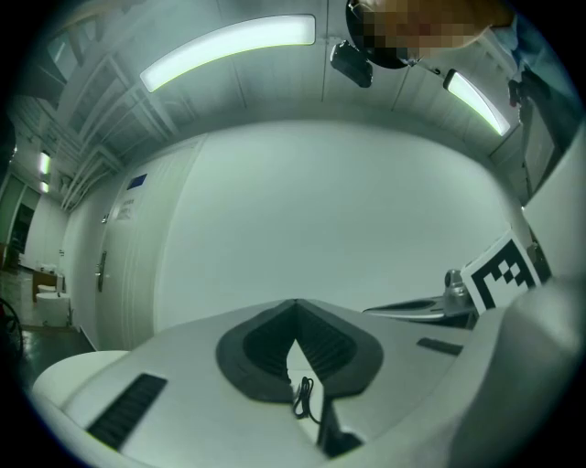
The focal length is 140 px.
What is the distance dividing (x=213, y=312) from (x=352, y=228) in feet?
2.10

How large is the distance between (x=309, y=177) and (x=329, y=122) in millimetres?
521

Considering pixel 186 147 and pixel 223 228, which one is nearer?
pixel 223 228

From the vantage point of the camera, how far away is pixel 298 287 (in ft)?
1.55

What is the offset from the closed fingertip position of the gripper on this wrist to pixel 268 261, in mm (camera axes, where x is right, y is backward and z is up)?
(-104, -393, -54)

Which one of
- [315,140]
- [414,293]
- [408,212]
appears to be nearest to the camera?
[414,293]

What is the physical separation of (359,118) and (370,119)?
3.87 inches

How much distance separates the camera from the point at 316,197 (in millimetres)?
582

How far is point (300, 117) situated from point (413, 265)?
42.81 inches

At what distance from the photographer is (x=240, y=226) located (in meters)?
0.55

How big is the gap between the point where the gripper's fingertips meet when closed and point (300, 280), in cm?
38.9

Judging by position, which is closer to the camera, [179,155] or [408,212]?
[408,212]

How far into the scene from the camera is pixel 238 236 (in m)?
0.54

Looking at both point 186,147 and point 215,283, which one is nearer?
point 215,283

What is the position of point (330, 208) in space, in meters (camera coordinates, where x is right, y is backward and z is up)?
(0.148, -0.564, 0.102)

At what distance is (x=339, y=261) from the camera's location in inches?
19.53

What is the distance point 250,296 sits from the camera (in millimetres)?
468

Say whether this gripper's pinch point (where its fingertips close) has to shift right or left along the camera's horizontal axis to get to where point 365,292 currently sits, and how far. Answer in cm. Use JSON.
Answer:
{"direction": "right", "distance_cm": 25.5}

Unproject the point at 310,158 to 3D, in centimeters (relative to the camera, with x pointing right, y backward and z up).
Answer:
(8.3, -65.6, 38.4)

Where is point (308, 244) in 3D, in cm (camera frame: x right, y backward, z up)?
(5.1, -52.0, -4.3)

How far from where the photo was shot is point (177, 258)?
50.6cm

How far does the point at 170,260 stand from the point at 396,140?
59.12 inches

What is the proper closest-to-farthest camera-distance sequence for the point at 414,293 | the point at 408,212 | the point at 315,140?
1. the point at 414,293
2. the point at 408,212
3. the point at 315,140

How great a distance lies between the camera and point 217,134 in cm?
75.2

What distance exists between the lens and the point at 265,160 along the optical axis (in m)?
0.66

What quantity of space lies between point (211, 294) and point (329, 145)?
925 millimetres

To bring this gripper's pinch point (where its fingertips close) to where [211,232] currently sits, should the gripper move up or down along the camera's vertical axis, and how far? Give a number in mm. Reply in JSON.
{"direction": "up", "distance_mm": 56}
